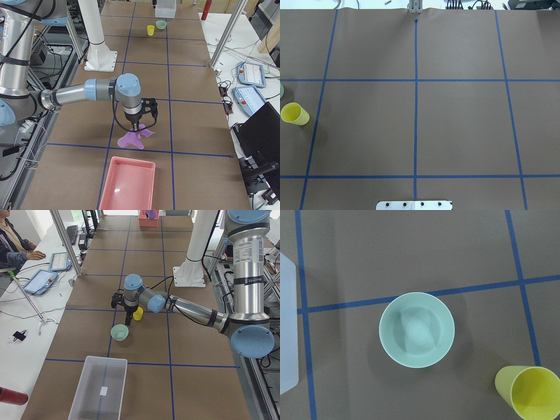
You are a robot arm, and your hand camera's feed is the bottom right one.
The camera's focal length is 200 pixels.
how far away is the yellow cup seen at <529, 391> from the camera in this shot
333 mm
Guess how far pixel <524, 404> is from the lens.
324 mm
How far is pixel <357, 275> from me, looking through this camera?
368 mm
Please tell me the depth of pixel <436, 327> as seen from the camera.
359 mm
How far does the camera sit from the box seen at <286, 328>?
322 mm
